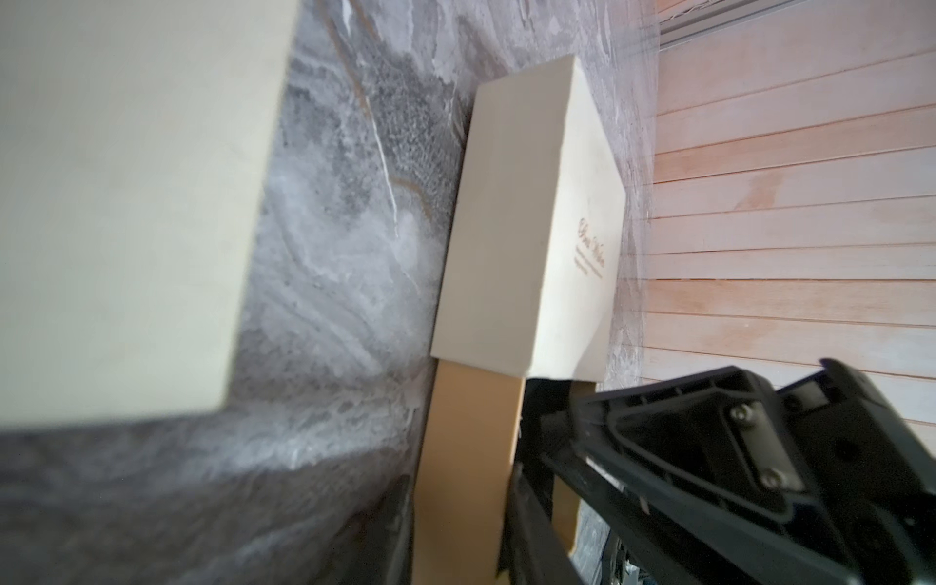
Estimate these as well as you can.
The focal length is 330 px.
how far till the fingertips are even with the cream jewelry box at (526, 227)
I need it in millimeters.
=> About 29mm.
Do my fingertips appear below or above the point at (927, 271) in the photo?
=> In the photo, the fingertips are below the point at (927, 271).
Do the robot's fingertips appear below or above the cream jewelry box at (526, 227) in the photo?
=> In the photo, the robot's fingertips are below the cream jewelry box at (526, 227).
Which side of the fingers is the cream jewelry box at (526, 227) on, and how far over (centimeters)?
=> Probably 1.9cm right.
